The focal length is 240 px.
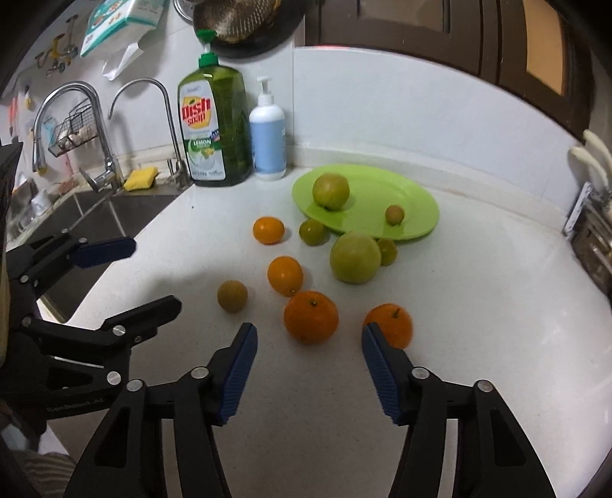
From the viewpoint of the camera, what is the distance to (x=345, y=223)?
0.287 meters

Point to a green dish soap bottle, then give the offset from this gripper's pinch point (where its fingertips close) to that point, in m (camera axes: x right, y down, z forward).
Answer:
[214, 126], offset (-0.149, -0.251, 0.176)

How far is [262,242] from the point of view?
0.267 metres

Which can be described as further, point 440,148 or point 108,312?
point 440,148

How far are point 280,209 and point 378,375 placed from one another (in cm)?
27.9

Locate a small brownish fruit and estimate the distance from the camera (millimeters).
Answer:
(232, 296), 193 millimeters

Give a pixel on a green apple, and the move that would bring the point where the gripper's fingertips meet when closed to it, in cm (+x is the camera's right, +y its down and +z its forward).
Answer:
(331,190), offset (2.7, -12.8, 15.9)

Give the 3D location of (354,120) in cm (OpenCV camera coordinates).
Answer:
(8.4, -26.1, 37.0)

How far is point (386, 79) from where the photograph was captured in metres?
0.300

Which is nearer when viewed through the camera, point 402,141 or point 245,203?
point 245,203

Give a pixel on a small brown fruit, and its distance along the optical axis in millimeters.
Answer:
(394,215), 283 millimeters

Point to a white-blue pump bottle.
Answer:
(268, 134)

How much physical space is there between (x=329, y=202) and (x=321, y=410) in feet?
0.777

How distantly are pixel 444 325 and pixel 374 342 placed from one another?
0.139 m

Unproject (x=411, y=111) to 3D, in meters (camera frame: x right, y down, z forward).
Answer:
(0.184, -0.271, 0.329)

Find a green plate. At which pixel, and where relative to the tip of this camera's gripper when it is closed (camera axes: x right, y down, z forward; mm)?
(413, 199), offset (165, -137, 210)

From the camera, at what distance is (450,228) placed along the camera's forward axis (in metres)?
0.308

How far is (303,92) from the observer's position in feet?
1.146

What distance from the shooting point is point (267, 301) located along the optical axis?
214 millimetres

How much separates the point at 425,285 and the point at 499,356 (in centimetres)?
11.5

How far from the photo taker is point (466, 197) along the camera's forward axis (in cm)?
39.2

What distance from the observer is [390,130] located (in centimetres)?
36.6

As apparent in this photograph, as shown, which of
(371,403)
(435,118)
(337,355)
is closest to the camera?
(371,403)
